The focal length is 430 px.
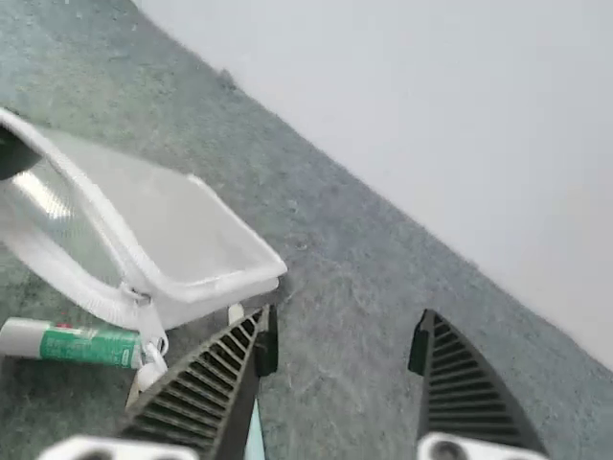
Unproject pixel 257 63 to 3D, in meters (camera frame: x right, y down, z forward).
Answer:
(-0.078, -0.221, 0.573)

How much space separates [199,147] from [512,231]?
35.2cm

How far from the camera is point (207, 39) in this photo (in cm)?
60.4

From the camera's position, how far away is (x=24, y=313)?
258 millimetres

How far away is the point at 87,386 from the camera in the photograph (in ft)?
0.802

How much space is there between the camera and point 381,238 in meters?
0.471

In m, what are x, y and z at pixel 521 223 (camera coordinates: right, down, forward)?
(0.223, -0.007, 0.470)

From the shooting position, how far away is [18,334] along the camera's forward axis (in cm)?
23.5

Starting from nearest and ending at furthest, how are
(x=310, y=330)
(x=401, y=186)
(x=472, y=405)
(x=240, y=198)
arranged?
(x=472, y=405)
(x=310, y=330)
(x=240, y=198)
(x=401, y=186)

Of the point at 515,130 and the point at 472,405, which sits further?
the point at 515,130

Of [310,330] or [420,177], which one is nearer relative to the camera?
[310,330]

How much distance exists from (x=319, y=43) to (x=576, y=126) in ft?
0.962

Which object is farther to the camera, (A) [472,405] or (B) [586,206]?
(B) [586,206]

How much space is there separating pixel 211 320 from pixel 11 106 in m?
0.276

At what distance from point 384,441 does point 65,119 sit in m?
0.389

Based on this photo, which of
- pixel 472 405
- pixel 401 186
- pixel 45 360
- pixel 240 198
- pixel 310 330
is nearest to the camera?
pixel 472 405

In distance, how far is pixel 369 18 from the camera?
18.87 inches

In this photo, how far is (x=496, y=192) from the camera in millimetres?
472

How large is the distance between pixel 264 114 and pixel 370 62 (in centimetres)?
15.4

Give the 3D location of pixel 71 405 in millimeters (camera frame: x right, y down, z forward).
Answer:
(-132, 95, 234)

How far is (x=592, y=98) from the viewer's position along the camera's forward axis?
0.399m

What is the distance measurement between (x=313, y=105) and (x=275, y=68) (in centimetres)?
7.3

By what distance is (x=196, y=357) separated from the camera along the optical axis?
102 mm
